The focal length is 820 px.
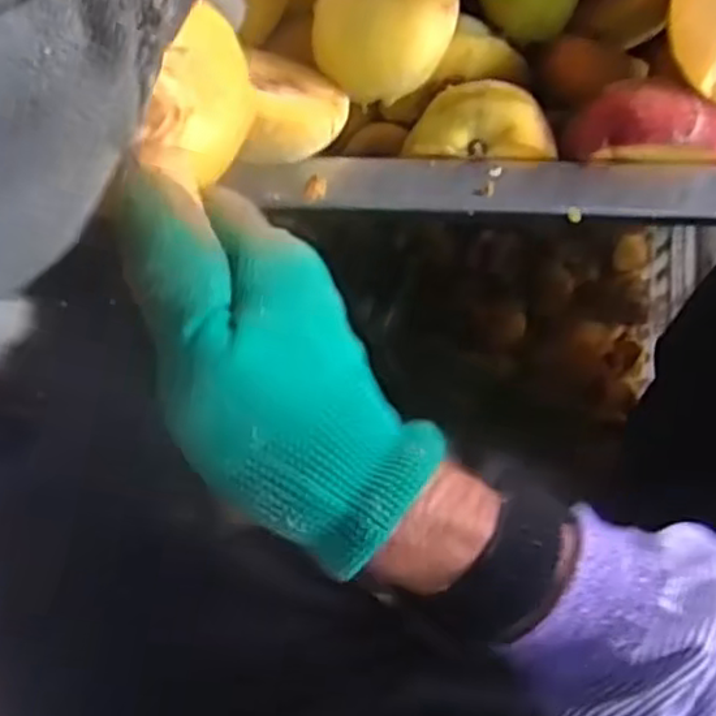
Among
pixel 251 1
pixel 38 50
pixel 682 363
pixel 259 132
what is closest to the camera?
pixel 38 50

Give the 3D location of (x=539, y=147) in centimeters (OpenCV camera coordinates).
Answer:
(7.2, -8.3, 33.1)

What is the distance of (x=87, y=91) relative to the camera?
0.19 metres

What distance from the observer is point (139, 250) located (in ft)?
0.73

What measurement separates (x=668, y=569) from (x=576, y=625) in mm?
33

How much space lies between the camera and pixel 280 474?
0.21 meters

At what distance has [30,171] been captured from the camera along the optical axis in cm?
19.3

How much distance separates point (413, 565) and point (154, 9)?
15.4 cm

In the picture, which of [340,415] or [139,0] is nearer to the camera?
[139,0]

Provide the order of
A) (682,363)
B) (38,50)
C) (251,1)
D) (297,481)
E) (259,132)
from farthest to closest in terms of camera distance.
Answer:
(682,363)
(251,1)
(259,132)
(297,481)
(38,50)

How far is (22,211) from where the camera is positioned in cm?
19.8

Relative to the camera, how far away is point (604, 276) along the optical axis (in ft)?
1.93

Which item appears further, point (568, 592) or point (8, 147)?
point (568, 592)

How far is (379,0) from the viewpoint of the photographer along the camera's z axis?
0.32 metres

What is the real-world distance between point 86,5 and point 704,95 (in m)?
0.23

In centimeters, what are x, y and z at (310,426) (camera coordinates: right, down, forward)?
(-1.2, 1.8, 21.5)

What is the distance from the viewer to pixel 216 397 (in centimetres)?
21.2

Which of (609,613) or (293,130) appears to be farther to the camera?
(293,130)

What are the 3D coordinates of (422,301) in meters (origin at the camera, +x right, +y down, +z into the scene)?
(0.048, -0.042, 0.616)

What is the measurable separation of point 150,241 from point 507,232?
0.43 meters

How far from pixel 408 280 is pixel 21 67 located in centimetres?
40.0

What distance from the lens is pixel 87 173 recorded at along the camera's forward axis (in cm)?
20.2
